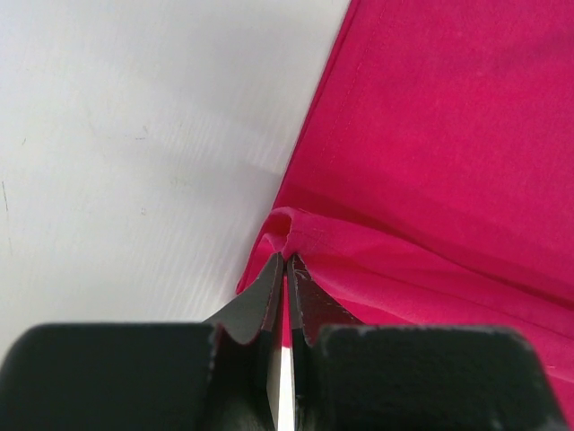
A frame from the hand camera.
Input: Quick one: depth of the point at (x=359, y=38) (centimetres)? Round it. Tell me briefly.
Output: Looks like 18 cm.
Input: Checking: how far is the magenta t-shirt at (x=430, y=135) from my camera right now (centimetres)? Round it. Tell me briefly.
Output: Roughly 19 cm from the viewpoint.
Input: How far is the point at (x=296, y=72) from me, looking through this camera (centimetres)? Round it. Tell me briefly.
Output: Estimated at 18 cm.
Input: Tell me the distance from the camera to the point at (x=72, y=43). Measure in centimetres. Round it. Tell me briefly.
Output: Around 18 cm.
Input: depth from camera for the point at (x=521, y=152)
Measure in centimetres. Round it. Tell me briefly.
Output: About 19 cm from the camera.
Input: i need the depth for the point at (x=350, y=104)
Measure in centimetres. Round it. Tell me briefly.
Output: 19 cm or so.
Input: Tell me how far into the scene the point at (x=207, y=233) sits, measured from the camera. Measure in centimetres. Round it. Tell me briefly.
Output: Close to 20 cm.
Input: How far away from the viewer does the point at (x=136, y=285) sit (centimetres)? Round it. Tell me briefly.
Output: Maybe 21 cm.
